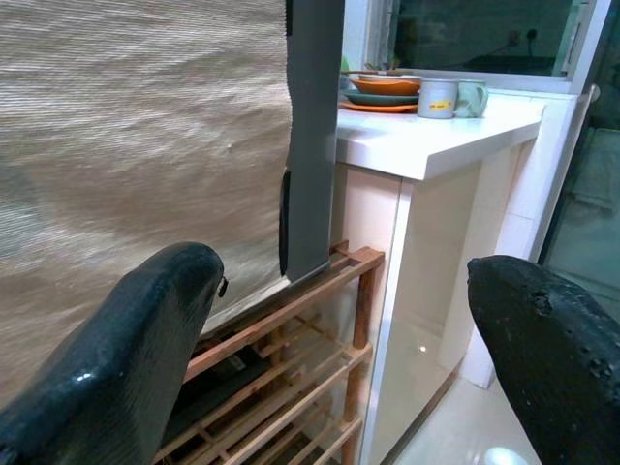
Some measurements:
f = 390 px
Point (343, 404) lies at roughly 732 mm from the camera.
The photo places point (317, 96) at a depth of 405 mm.
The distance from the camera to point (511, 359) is 83 mm.
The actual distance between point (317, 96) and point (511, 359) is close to 363 mm.
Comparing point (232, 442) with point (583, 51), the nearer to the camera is point (232, 442).
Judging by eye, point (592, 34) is 831 mm from the camera.
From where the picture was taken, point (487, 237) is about 932 mm away.
